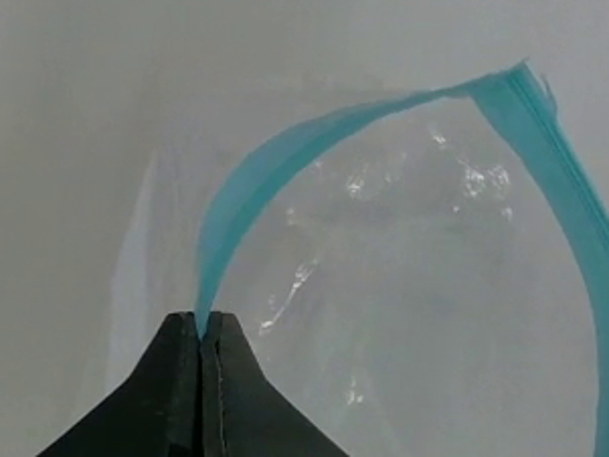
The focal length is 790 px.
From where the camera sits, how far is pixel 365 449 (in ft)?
1.172

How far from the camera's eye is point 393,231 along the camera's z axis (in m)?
0.373

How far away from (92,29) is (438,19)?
18.5cm

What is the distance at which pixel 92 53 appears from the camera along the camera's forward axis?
0.422 metres

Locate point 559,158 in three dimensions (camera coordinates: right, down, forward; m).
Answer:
(0.120, -0.033, 0.395)

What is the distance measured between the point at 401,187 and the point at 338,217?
0.110 feet

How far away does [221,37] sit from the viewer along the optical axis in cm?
42.0

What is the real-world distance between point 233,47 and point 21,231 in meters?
0.148

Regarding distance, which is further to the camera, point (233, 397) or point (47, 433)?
point (47, 433)

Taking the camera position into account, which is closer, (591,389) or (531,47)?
(591,389)

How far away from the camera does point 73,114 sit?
0.413 m

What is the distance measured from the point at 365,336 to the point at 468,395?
0.174 feet

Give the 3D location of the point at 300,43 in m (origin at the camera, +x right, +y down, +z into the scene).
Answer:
(-0.003, -0.097, 0.417)

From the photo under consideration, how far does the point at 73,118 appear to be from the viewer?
0.412m

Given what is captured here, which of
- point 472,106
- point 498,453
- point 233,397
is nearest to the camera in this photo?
point 233,397

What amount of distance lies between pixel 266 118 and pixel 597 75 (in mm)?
162

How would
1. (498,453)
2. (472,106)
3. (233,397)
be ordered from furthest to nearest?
(472,106), (498,453), (233,397)

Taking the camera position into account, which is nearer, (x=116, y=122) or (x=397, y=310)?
(x=397, y=310)

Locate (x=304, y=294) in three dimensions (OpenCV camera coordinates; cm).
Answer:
(-0.1, 2.9, 35.6)

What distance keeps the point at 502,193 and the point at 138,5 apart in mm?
216

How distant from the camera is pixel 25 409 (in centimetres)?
37.3

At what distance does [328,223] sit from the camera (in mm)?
364

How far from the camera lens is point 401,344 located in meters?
0.367
